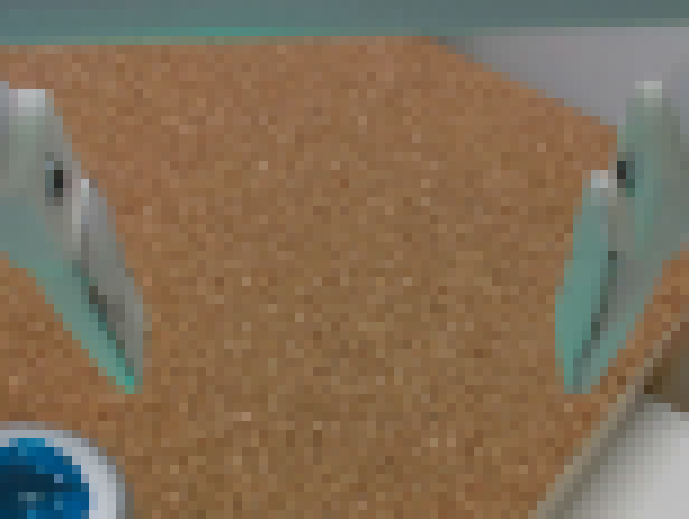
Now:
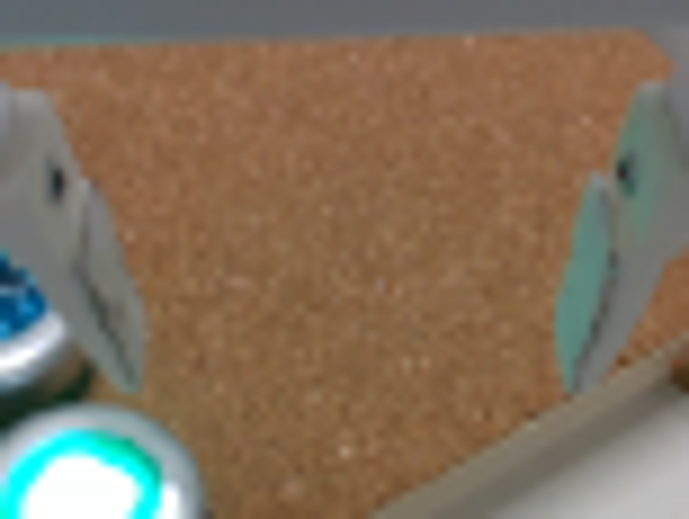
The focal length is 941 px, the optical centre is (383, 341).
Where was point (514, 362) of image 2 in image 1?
[529, 410]
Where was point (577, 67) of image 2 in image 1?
[463, 121]
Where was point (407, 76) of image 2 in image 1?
[316, 170]
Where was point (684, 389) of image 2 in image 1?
[647, 388]
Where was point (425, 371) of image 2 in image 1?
[452, 446]
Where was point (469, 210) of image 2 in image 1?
[427, 279]
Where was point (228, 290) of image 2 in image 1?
[237, 426]
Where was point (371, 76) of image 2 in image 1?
[283, 179]
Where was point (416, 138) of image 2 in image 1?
[350, 227]
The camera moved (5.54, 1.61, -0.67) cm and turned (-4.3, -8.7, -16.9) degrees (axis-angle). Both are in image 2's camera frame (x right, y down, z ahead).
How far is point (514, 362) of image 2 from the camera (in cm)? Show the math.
In image 1: (529, 410)
Lens distortion: small
Without the rotation = (529, 410) rotated by (4.3, 8.7, 16.9) degrees = (660, 403)
Disparity in x = 660 − 514 = 146 px
Pixels from centre = 660 − 383 = 277 px
Depth = (focal length × move right − pixels from centre × move ahead) / disparity = (941 × 5.54 − 277 × (-0.67)) / 146 = (5213.14 − (-185.59)) / 146 = 5398.73 / 146 = 37.0 cm
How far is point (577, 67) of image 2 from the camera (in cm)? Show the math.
In image 1: (463, 121)
Lens distortion: small
Without the rotation = (463, 121) rotated by (4.3, 8.7, 16.9) degrees = (686, 94)
Disparity in x = 686 − 577 = 109 px
Pixels from centre = 686 − 383 = 303 px
Depth = (focal length × move right − pixels from centre × move ahead) / disparity = (941 × 5.54 − 303 × (-0.67)) / 109 = (5213.14 − (-203.01)) / 109 = 5416.15 / 109 = 49.7 cm
